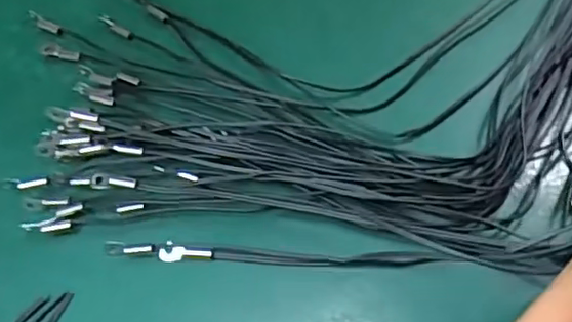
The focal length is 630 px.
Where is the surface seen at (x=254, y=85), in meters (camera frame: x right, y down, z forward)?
(-0.015, -0.038, 0.319)

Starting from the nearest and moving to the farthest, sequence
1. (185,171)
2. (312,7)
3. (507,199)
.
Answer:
1. (507,199)
2. (185,171)
3. (312,7)

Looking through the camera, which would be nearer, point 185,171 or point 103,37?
point 185,171

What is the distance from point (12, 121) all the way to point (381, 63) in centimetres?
18.4

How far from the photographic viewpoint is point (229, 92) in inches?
12.51

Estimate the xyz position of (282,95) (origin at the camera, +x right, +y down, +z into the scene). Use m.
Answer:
(-0.001, -0.032, 0.314)

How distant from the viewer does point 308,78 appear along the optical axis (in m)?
0.317

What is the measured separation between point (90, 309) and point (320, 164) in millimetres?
116

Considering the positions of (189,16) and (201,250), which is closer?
(201,250)

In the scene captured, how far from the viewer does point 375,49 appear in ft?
1.047

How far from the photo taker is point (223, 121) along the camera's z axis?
1.013 ft

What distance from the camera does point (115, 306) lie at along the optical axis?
0.289m

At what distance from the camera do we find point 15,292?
29.9 centimetres

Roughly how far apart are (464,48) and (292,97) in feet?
0.296

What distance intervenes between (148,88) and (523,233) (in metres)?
0.191

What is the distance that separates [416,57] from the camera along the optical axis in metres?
0.313

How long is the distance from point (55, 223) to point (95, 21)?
0.111 meters

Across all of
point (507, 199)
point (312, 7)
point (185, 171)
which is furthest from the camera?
point (312, 7)

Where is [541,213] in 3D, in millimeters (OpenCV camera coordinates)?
(110, 23, 265)

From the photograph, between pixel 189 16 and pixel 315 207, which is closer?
pixel 315 207

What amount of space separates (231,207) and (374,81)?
0.093 m

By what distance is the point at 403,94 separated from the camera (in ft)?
1.003

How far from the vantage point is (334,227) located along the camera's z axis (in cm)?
28.7
